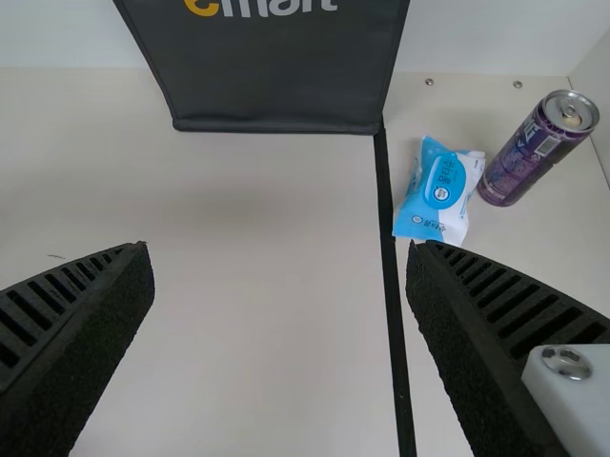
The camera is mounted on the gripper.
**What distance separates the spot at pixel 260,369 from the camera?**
Approximately 15.8 inches

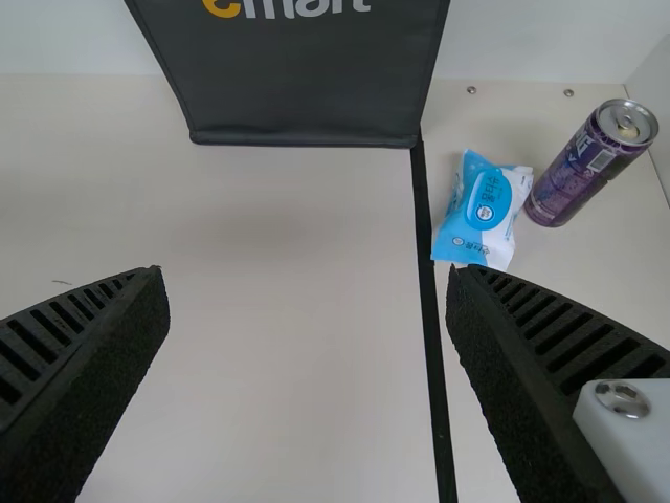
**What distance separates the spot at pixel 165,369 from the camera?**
Approximately 16.4 inches

